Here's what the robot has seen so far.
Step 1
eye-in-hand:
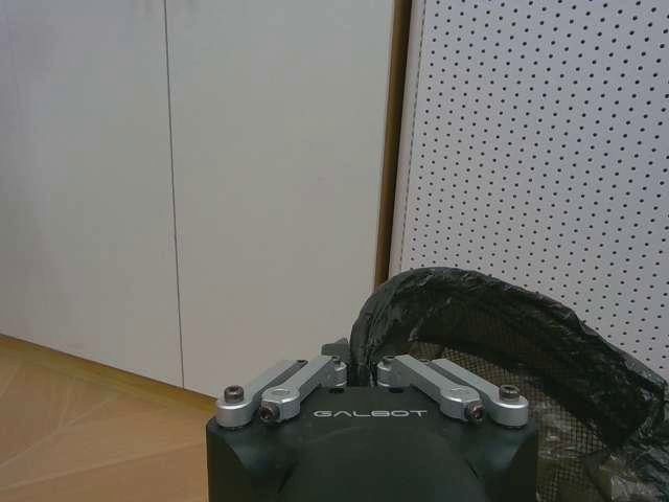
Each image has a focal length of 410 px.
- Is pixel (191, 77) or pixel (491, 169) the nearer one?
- pixel (491, 169)
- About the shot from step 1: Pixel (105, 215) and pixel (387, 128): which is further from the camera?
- pixel (105, 215)
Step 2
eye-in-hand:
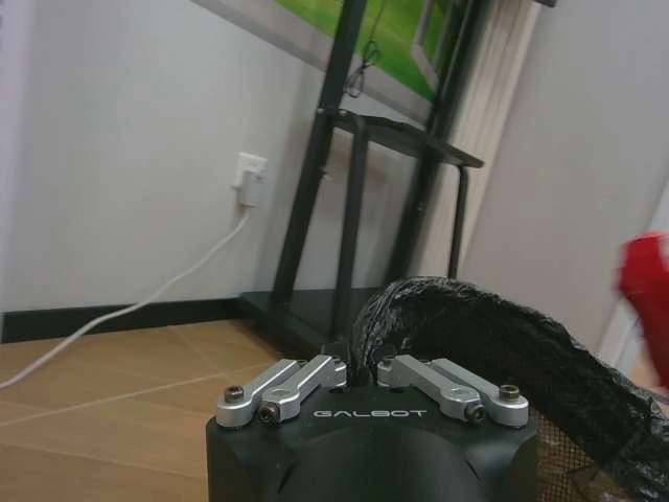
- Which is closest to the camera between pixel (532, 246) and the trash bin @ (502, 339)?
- the trash bin @ (502, 339)
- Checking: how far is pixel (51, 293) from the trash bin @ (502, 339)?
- 79.6 centimetres
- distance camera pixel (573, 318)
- 151.2 centimetres
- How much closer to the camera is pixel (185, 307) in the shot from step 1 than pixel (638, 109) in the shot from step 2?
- 58.8 centimetres
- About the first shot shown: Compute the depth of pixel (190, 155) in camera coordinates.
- 71.4 centimetres
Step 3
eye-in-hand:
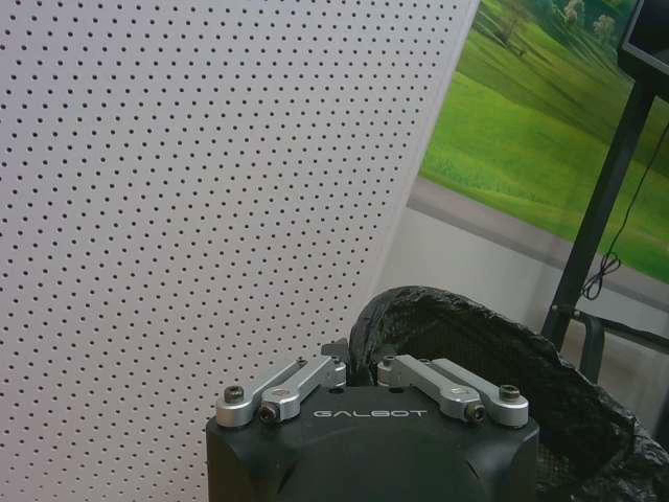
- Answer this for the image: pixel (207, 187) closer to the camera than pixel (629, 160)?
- yes
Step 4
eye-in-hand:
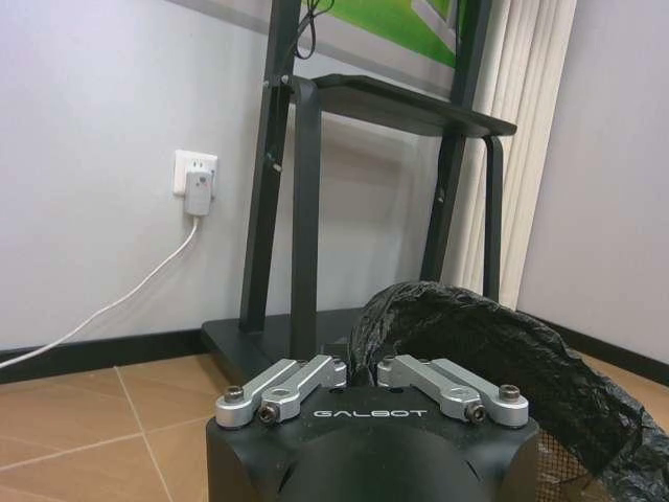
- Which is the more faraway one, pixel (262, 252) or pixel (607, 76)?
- pixel (607, 76)
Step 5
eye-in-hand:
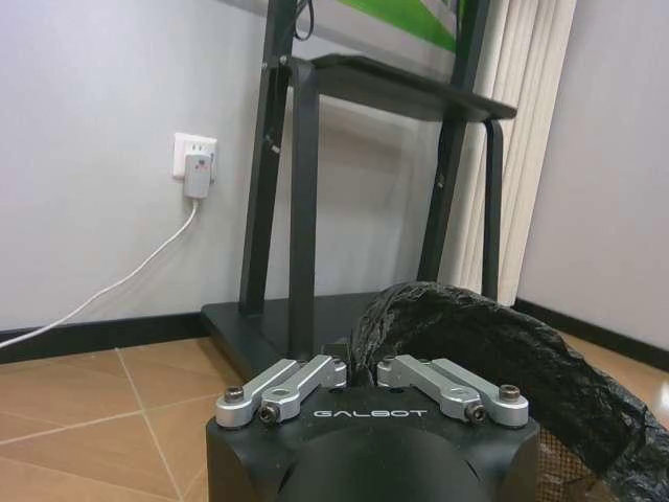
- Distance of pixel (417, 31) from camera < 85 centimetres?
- no
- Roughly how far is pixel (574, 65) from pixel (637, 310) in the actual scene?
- 74.9 centimetres
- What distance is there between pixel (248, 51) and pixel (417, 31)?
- 49.0 centimetres
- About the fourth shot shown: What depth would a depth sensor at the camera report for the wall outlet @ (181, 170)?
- 78.6 centimetres
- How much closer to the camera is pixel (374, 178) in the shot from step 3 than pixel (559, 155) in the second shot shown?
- 101.7 centimetres
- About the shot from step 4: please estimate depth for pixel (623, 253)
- 117.2 centimetres
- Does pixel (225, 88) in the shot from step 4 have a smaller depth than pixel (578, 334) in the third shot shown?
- yes
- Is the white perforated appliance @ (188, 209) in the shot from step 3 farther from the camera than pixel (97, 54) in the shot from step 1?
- no
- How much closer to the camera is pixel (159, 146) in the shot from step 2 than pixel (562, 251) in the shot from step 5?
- 48.2 centimetres
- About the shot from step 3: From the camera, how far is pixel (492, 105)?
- 106.8 centimetres
